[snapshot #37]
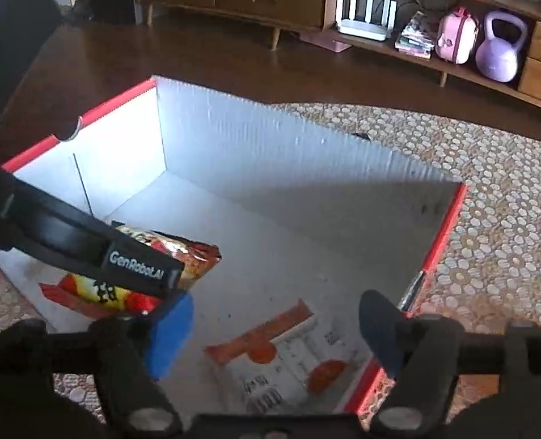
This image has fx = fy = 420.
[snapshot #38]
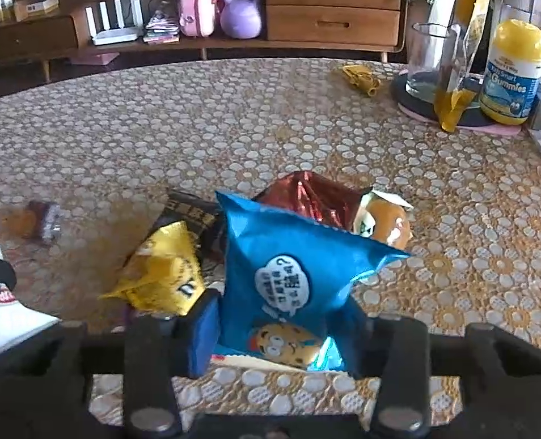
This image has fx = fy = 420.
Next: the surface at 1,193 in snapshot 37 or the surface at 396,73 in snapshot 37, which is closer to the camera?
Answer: the surface at 1,193 in snapshot 37
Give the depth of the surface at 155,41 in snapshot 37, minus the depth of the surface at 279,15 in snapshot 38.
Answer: 0.60 m
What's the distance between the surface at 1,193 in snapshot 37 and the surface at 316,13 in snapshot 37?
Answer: 1.76 m
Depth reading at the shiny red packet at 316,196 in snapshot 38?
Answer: 0.24 m
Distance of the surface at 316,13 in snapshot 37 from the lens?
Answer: 1.62 m
